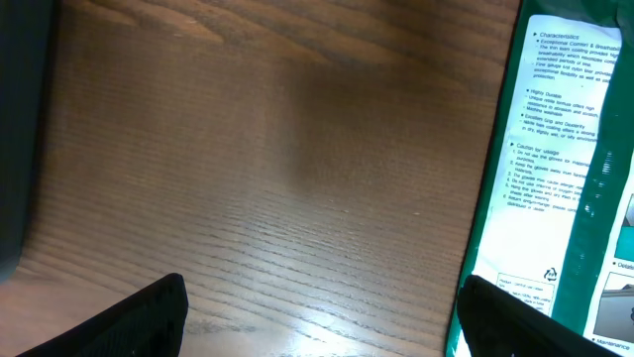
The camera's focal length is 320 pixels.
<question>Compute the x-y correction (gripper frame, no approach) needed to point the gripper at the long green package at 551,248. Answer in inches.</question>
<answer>5.5 inches to the right, 1.9 inches down</answer>
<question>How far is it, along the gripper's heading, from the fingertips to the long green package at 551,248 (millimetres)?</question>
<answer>83 millimetres</answer>
